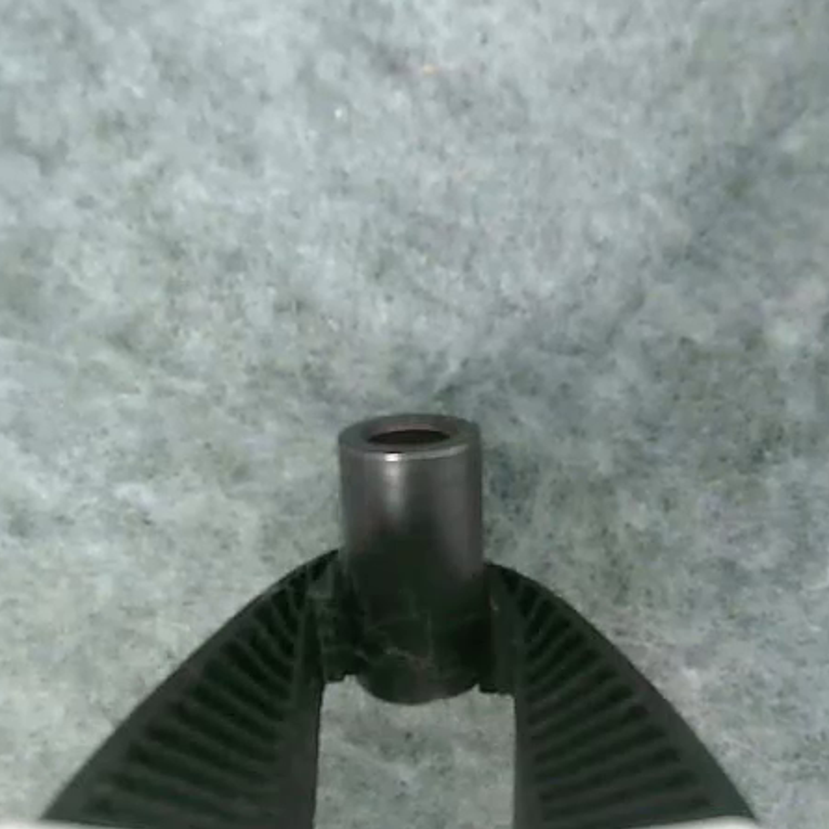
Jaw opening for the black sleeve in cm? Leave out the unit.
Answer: 1.8
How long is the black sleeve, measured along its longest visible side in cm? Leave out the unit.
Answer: 3.8
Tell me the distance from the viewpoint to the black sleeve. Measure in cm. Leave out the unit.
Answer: 10.4
